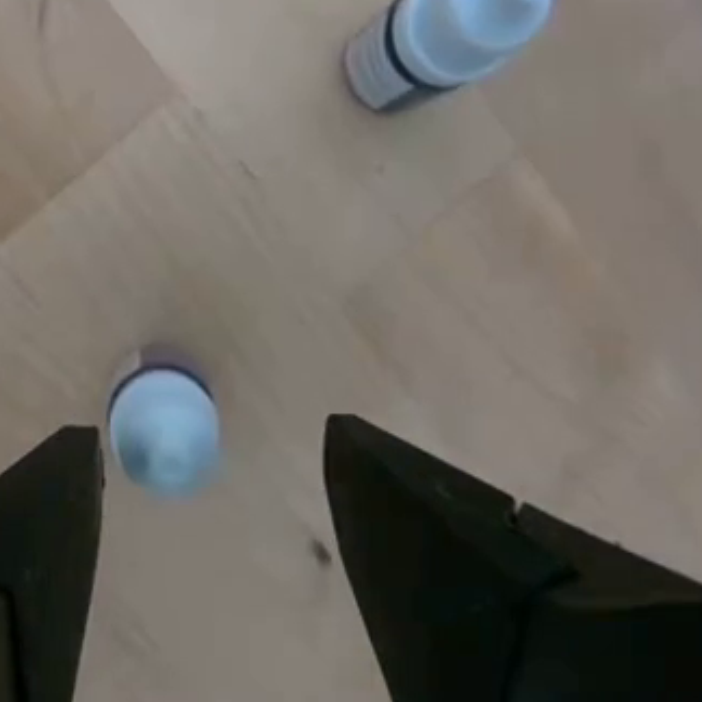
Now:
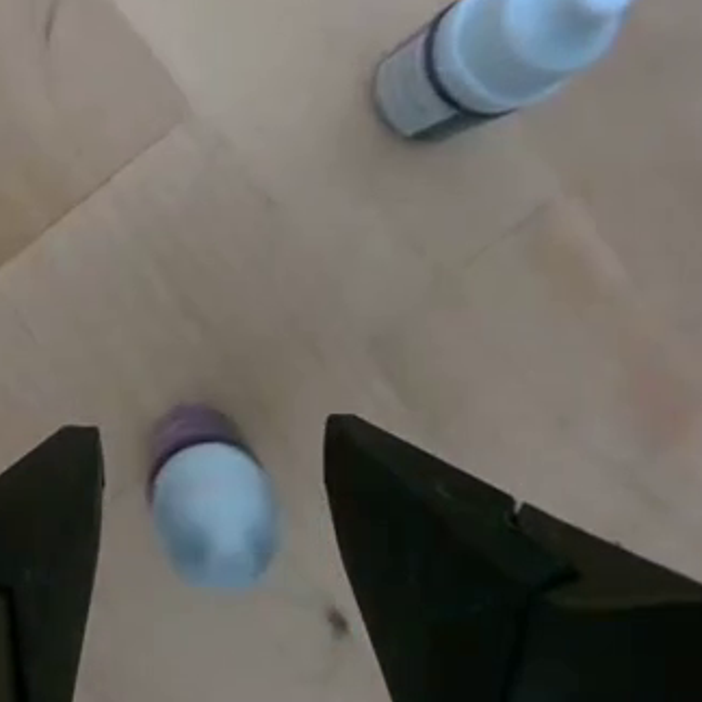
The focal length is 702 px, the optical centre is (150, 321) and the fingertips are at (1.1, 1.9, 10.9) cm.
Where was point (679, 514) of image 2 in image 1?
[628, 447]
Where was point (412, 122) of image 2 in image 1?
[378, 96]
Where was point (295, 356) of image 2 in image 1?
[274, 312]
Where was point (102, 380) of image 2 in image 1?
[100, 339]
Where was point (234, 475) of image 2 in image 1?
[185, 397]
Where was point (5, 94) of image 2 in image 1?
[3, 79]
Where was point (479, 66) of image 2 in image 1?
[431, 46]
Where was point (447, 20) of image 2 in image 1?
[402, 7]
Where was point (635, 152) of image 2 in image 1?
[583, 119]
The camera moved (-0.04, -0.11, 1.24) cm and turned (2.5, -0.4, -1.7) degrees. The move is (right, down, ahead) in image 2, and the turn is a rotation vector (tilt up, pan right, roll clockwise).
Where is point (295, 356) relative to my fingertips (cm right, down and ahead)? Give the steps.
Same point in image 1: (274, 312)
Lens distortion: small
Corrected for the turn = (274, 312) rotated by (-2.5, 0.4, 1.7) degrees = (279, 346)
Shift in x = 279 - 295 = -16 px
Pixels from centre = 279 - 150 = 129 px
Depth = (focal length * move right - pixels from centre * move ahead) / shift = (702 * (-0.04) - 129 * 1.24) / (-16) = (-28.08 - 159.96) / (-16) = -188.04 / (-16) = 11.8 cm
Right of the camera = (x - centre x) * depth / focal length = (295 - 150) * 11.8 / 702 = 2.4 cm
Down from the camera = (y - centre y) * depth / focal length = (356 - 321) * 11.8 / 702 = 0.6 cm
Offset = (right, down, depth) - fingertips = (2.4, 0.6, 11.8) - (1.1, 1.9, 10.9) = (1.3, -1.3, 0.9) cm
If I closed now, would that point be between the fingertips? maybe
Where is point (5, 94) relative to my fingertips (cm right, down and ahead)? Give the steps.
Same point in image 1: (3, 79)
Lens distortion: small
Corrected for the turn = (3, 79) rotated by (-2.5, 0.4, 1.7) degrees = (17, 109)
Shift in y = 109 - 94 = 15 px
Pixels from centre = 109 - 321 = -212 px
Depth = (focal length * move down - pixels from centre * move ahead) / shift = (702 * (-0.11) - (-212) * 1.24) / 15 = (-77.22 - (-262.88)) / 15 = 185.66 / 15 = 12.4 cm
Right of the camera = (x - centre x) * depth / focal length = (5 - 150) * 12.4 / 702 = -2.6 cm
Down from the camera = (y - centre y) * depth / focal length = (94 - 321) * 12.4 / 702 = -4.0 cm
Offset = (right, down, depth) - fingertips = (-2.6, -4.0, 12.4) - (1.1, 1.9, 10.9) = (-3.7, -5.9, 1.5) cm
If I closed now, would that point be between the fingertips? no
